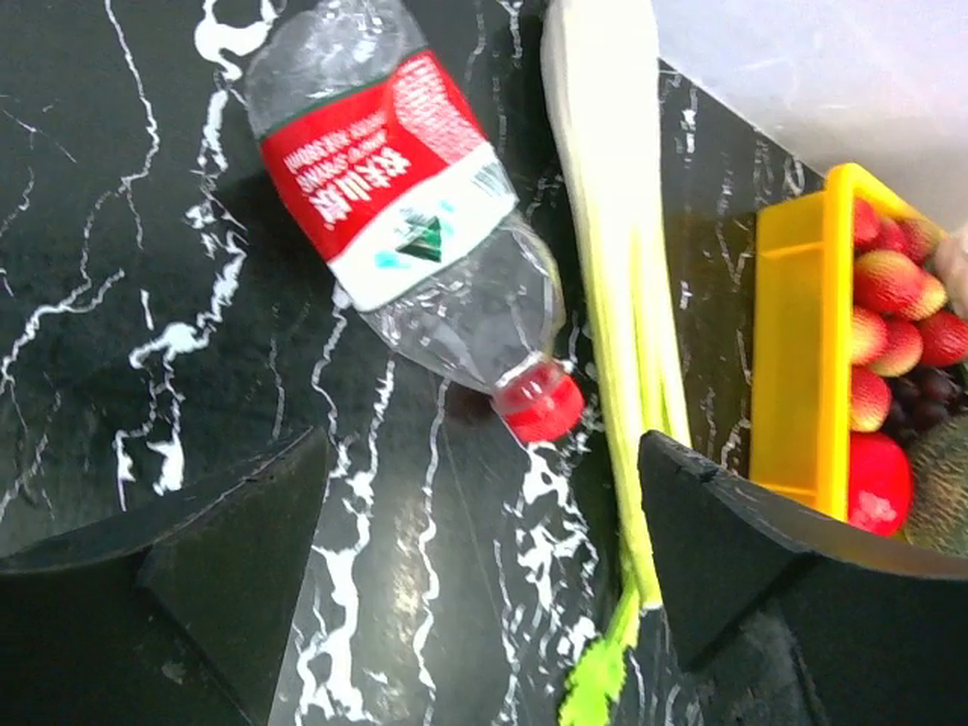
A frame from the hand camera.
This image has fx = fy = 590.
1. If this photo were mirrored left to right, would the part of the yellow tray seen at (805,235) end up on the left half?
Yes
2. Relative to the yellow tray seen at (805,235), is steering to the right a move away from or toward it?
Toward
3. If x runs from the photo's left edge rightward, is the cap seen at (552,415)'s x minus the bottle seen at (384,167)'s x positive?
Yes
